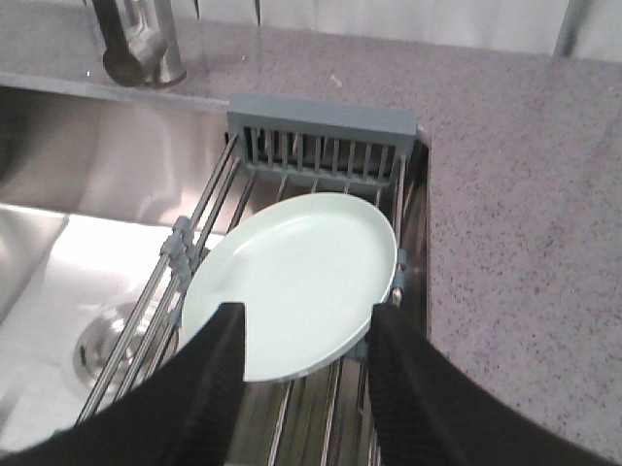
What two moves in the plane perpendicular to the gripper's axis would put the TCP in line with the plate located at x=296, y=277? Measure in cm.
left 0.9 cm; down 11.1 cm

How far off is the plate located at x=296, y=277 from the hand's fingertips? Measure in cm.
25.7 cm

